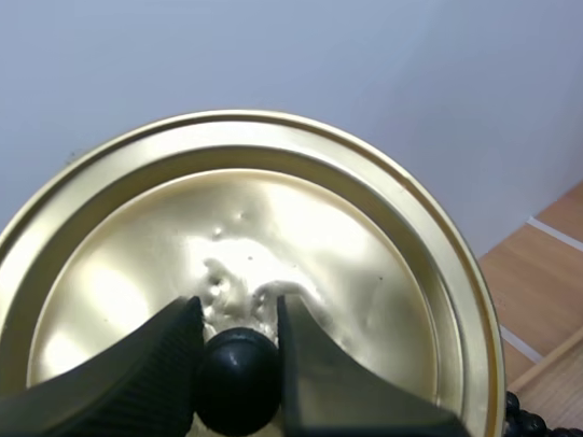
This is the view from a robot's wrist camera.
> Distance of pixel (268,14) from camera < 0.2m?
No.
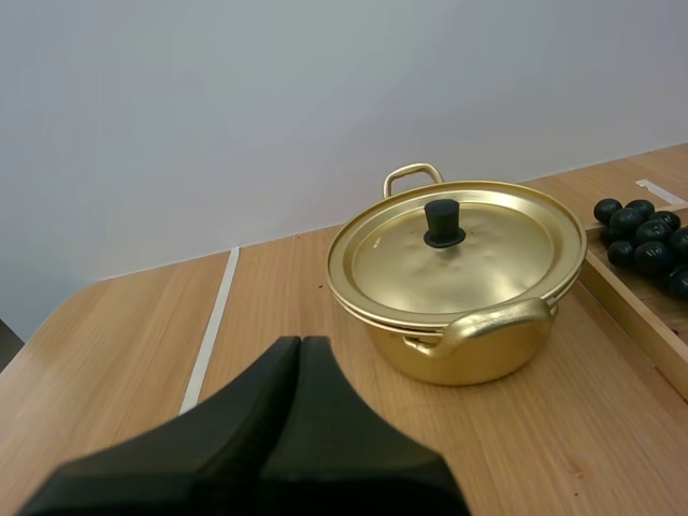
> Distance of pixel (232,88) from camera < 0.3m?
No.
